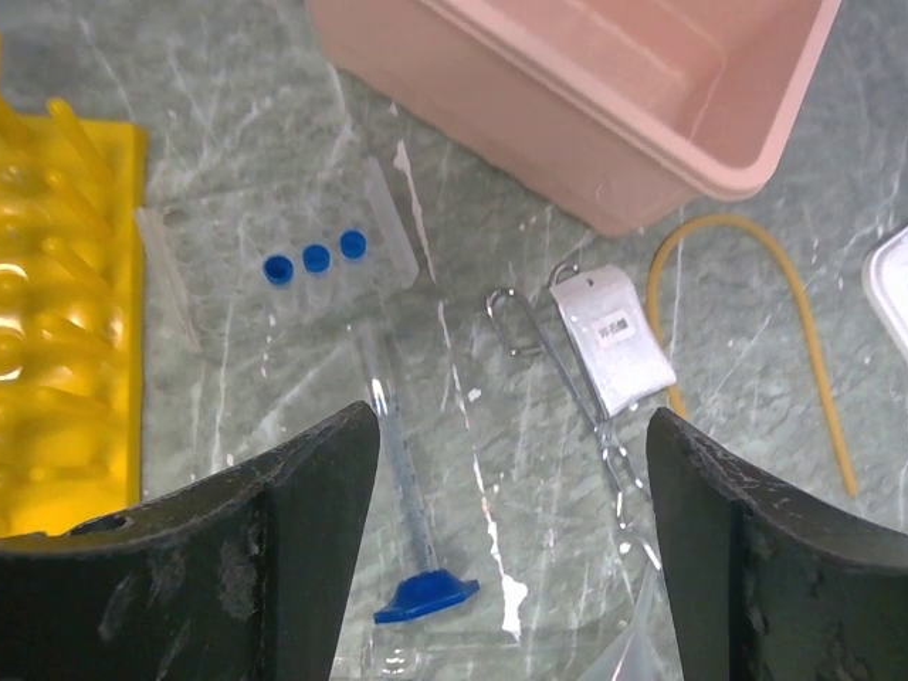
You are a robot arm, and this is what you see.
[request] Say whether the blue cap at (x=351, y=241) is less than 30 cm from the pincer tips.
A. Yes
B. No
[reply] A
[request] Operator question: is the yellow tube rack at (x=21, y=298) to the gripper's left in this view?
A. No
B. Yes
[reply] B
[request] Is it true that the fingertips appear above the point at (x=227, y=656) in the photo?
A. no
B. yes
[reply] B
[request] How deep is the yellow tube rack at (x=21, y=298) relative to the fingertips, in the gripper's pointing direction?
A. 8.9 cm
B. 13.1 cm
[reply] B
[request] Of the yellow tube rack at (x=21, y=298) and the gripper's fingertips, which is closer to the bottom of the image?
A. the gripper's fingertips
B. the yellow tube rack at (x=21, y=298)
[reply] A
